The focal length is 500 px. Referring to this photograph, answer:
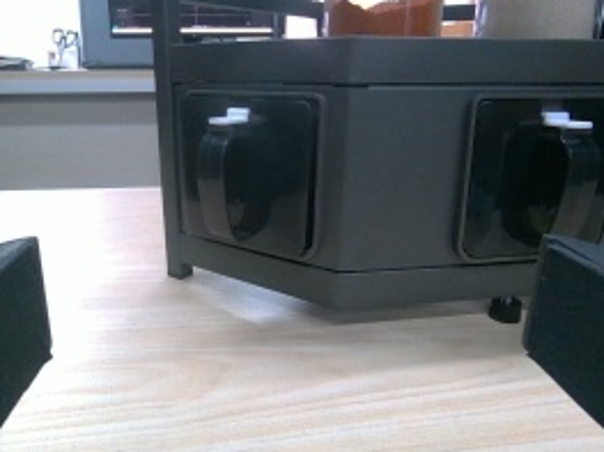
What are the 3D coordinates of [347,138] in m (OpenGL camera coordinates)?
(0.018, 0.035, -0.207)

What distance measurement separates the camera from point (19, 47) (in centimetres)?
319.1

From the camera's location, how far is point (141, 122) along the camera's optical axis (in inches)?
61.03

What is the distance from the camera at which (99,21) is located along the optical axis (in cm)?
174.0

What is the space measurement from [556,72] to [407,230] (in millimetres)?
92

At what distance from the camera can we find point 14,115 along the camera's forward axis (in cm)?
143.0

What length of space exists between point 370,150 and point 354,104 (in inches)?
0.82

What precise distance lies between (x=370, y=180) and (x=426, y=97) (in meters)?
0.040

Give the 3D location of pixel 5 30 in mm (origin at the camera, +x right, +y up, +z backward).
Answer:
(-2019, 1338, -3153)

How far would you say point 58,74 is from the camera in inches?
55.93

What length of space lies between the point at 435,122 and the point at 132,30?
1809mm

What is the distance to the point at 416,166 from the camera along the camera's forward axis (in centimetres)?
22.2

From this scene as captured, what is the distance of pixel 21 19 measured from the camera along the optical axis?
314.4 centimetres

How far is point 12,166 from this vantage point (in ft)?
4.839

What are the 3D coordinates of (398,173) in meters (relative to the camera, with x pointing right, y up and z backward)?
(0.040, 0.023, -0.220)

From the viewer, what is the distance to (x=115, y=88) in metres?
1.488
